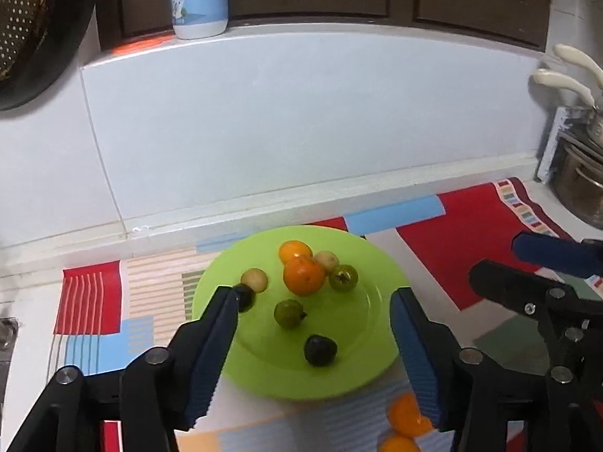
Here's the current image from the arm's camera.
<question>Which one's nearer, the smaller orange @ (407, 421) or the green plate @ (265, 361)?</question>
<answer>The smaller orange.</answer>
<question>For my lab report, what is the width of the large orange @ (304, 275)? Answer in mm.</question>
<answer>About 40 mm.</answer>
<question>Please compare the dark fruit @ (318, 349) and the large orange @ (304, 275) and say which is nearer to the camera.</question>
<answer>The dark fruit.</answer>
